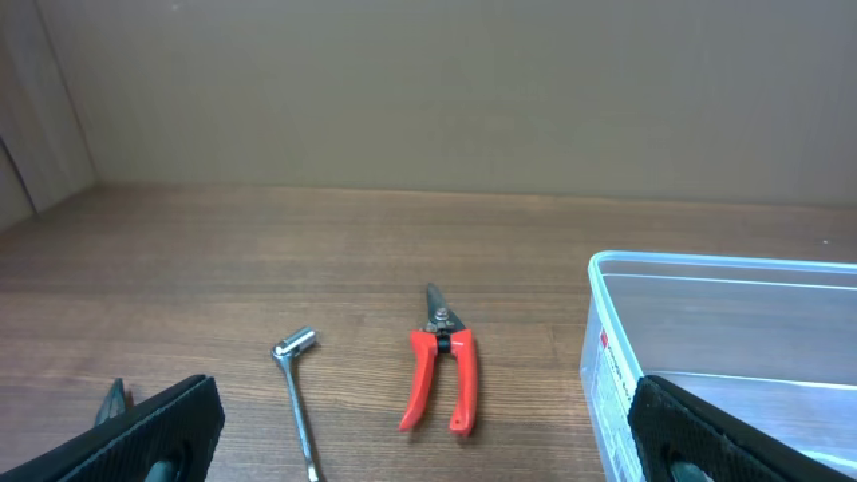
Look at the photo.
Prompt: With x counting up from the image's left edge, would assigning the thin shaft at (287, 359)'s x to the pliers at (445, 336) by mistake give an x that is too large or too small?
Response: Too small

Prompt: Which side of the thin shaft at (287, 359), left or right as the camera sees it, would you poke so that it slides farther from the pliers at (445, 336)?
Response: Right

